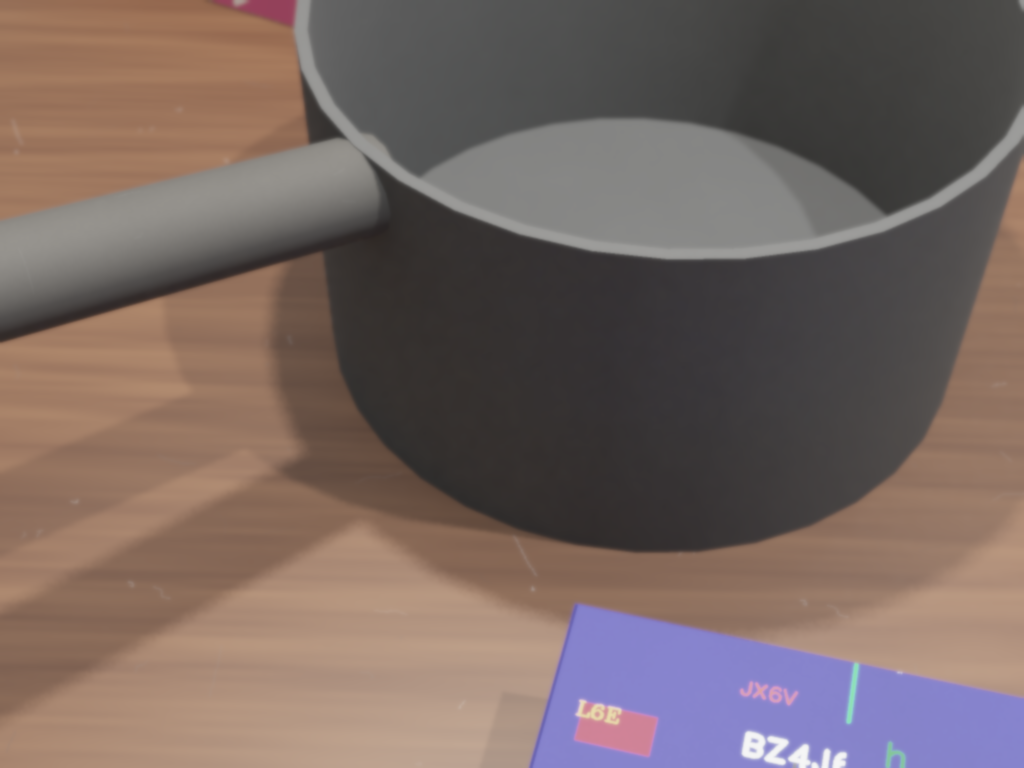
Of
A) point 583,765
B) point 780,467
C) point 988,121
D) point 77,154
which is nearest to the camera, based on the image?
point 583,765

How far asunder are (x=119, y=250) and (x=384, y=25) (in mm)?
146

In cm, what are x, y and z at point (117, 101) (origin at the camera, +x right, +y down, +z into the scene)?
(-12.0, -8.6, 51.8)

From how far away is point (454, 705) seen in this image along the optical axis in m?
0.369

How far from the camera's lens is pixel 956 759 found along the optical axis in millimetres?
319

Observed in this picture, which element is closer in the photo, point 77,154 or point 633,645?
point 633,645

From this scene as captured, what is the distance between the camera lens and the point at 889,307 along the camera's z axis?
356 millimetres

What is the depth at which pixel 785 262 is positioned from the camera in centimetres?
33.2

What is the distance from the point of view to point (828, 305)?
0.345m

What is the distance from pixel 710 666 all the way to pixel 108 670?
0.442ft

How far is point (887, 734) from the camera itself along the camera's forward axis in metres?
0.323

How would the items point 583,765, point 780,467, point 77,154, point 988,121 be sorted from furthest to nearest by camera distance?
point 77,154 → point 988,121 → point 780,467 → point 583,765

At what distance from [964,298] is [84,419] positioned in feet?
0.709

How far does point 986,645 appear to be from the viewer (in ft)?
1.252

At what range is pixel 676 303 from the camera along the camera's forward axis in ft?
1.108

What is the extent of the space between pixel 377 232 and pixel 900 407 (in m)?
0.129

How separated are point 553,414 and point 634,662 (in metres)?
0.062

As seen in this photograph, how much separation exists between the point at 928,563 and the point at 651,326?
0.340 ft

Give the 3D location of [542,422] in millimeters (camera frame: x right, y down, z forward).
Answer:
(7, 8, 372)

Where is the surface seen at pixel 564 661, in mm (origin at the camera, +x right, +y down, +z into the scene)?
(10, 55, 333)

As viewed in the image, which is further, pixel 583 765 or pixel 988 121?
pixel 988 121

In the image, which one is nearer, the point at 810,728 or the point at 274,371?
the point at 810,728

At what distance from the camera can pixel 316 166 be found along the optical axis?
1.130ft
